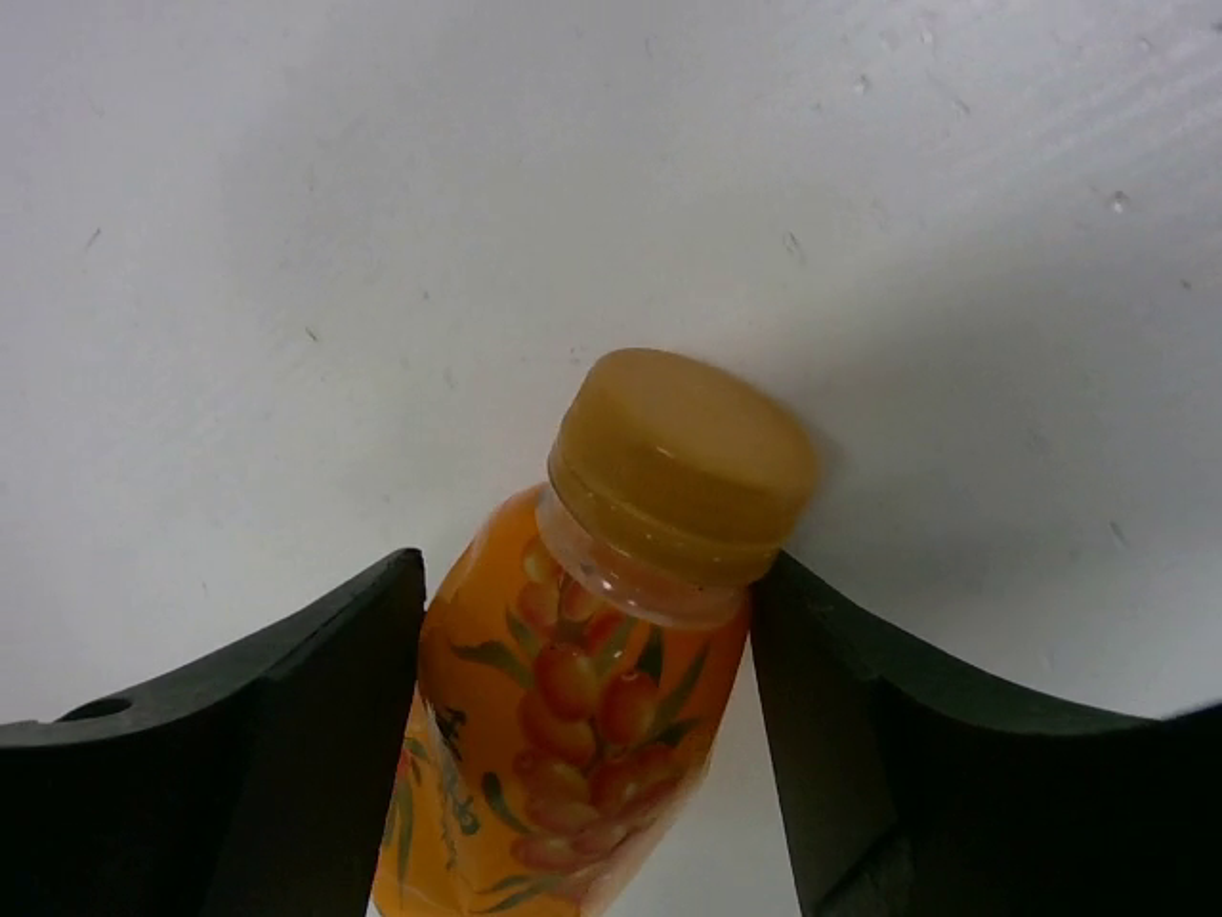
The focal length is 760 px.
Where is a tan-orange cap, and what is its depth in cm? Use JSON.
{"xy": [680, 467], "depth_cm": 11.5}
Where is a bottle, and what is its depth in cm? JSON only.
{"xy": [583, 639], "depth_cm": 11.8}
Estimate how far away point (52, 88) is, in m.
0.193
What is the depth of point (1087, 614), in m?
0.128
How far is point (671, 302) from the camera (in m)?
0.141
